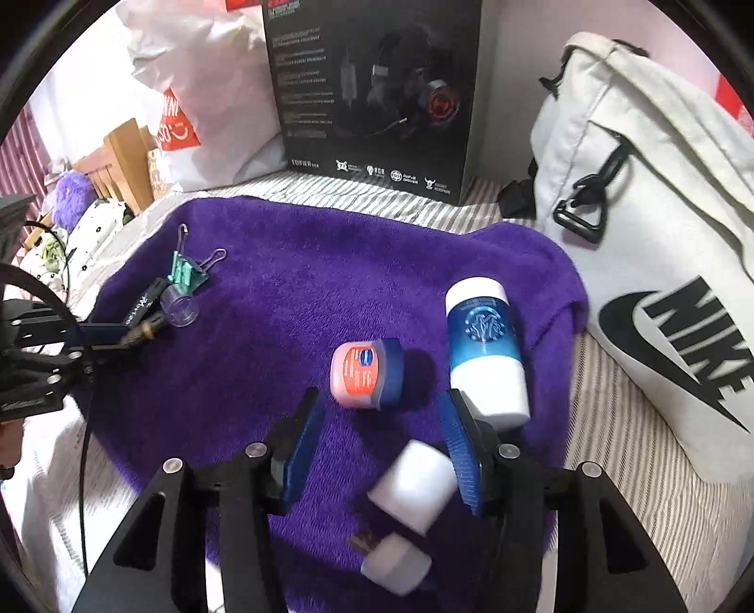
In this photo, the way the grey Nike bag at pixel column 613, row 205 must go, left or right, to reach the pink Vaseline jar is left.
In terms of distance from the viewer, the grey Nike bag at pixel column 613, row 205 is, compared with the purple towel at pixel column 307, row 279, closer.
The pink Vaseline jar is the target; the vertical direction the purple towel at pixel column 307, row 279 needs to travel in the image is down.
